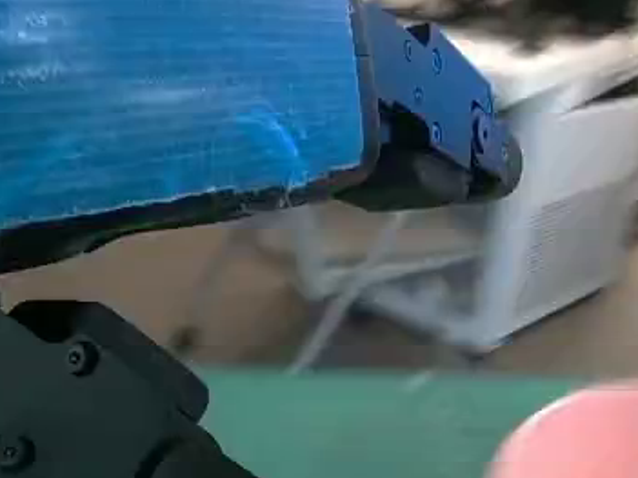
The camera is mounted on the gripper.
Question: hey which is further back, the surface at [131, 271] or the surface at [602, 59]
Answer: It would be the surface at [131, 271].

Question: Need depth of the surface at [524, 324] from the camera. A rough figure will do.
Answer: Around 1.7 m.

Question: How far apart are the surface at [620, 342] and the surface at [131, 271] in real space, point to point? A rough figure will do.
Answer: Best guess: 1.2 m.

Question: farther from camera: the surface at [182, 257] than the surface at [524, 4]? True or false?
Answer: True

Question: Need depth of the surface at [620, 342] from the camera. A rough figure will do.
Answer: It's about 1.7 m away.

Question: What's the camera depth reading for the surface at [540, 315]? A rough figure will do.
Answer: 1.7 m from the camera.

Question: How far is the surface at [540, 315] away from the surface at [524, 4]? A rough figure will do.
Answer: Just about 0.7 m.

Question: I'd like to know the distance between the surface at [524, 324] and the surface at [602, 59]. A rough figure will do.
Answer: Around 0.6 m, point to point.

